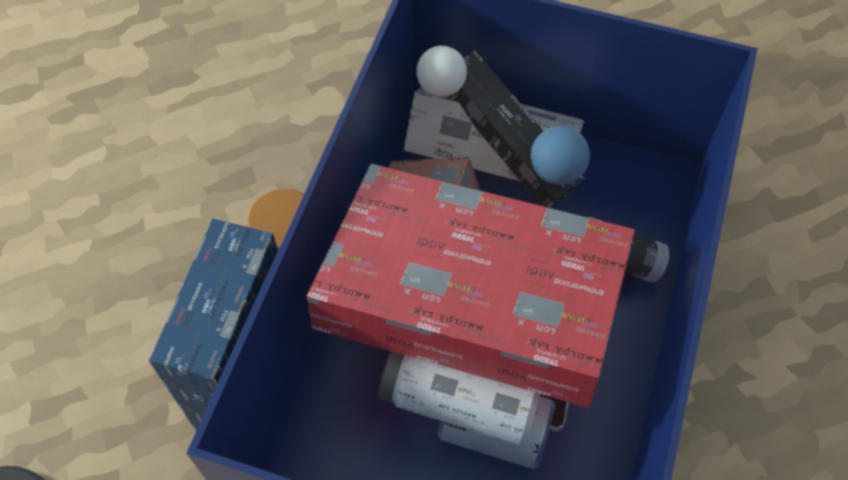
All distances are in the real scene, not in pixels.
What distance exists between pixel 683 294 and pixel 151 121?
0.715m

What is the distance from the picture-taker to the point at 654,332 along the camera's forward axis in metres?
1.108

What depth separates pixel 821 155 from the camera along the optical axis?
123.2 centimetres

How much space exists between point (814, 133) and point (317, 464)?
30.06 inches

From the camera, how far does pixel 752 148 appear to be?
1.237 meters

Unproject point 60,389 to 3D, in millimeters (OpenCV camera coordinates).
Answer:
(-411, 169, 1081)

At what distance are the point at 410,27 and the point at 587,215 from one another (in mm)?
317

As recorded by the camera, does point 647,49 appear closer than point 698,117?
Yes

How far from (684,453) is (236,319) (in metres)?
0.510

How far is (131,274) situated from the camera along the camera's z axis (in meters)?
1.152

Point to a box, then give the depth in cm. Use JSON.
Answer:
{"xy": [506, 128], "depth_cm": 111.3}

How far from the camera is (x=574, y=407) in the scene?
1.064 metres

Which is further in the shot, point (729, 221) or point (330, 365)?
point (729, 221)

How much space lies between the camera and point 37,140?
1250 mm

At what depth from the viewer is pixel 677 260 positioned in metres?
1.154

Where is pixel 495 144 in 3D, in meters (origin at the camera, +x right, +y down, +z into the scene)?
(0.085, -0.113, 1.134)

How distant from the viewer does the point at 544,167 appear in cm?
105.9

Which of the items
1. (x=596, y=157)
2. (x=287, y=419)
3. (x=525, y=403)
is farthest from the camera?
(x=596, y=157)

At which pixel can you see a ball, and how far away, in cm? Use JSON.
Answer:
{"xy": [441, 71], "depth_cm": 106.5}
